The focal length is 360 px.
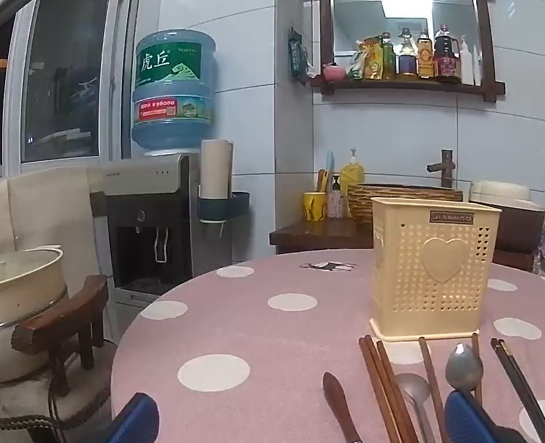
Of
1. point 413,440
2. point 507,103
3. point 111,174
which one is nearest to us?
point 413,440

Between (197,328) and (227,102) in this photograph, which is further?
(227,102)

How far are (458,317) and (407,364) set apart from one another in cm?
9.8

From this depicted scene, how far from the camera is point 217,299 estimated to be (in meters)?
0.520

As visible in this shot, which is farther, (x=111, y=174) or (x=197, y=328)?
(x=111, y=174)

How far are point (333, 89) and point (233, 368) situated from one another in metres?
1.310

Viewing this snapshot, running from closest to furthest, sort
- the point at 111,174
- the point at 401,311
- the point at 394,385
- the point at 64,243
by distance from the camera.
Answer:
1. the point at 394,385
2. the point at 401,311
3. the point at 64,243
4. the point at 111,174

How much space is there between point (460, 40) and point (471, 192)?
69.6cm

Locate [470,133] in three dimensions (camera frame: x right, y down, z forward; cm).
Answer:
(75.9, -38.1, 122.0)

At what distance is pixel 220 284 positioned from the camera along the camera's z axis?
1.937 ft

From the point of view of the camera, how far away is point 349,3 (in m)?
1.337

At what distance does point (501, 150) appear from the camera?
1.177 metres

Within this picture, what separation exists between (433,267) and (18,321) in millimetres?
576

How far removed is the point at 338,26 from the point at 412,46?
0.352 m

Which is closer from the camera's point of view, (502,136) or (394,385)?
(394,385)

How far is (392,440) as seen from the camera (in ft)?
0.676

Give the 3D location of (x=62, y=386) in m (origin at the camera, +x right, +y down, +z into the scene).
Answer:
(-0.329, 0.230, 0.429)

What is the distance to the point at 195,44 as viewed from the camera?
98.4 centimetres

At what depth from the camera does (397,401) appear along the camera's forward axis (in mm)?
250

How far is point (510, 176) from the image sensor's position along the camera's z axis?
1174mm

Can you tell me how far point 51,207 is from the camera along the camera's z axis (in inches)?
35.04

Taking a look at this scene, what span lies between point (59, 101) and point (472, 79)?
4.738ft

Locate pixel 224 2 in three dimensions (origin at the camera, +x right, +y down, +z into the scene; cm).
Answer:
(-18.8, -81.9, 112.0)
